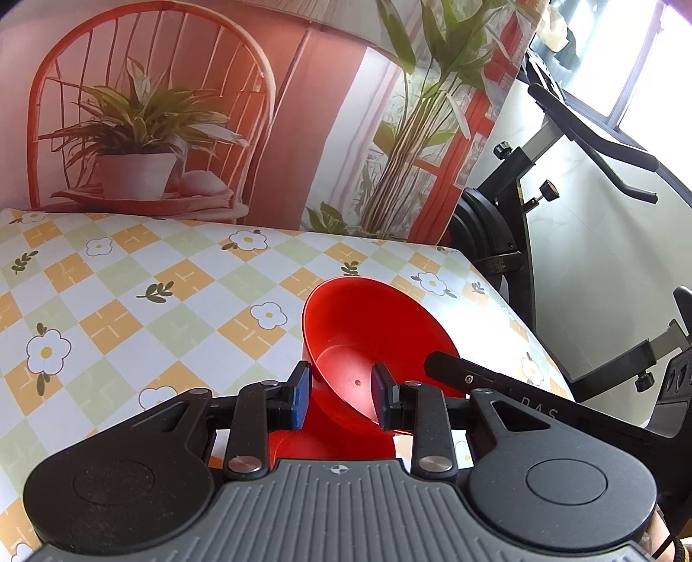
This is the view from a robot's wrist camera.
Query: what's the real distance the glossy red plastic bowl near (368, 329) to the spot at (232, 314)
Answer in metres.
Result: 0.193 m
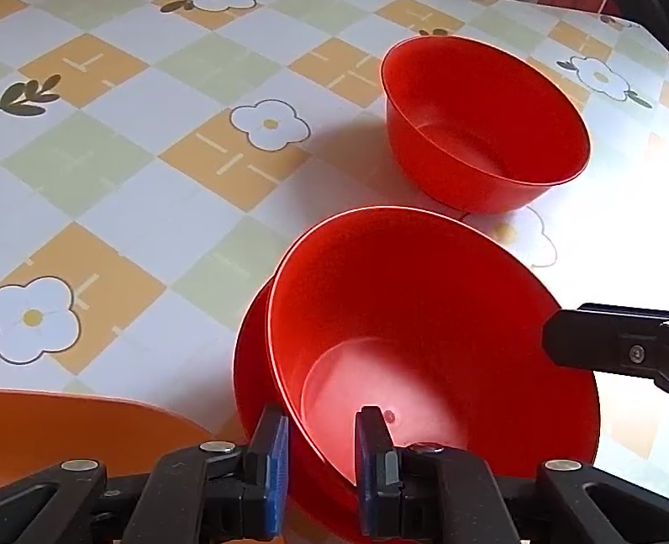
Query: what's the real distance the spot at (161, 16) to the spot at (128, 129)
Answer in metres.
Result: 0.118 m
